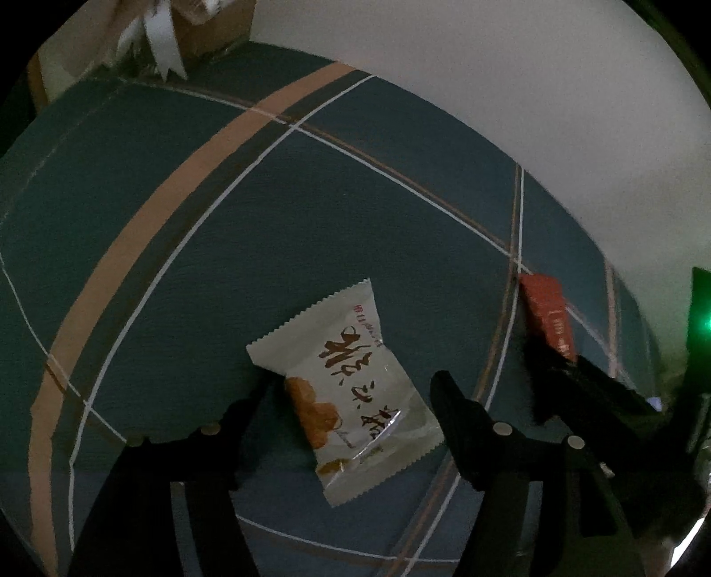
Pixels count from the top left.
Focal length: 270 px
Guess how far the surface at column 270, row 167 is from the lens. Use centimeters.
15.3 cm

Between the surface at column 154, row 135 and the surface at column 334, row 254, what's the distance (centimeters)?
17.6 cm

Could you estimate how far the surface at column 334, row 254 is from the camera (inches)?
5.8 in

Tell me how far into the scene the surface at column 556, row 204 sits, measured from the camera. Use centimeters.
25.4 cm

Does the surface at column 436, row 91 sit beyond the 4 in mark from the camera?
yep

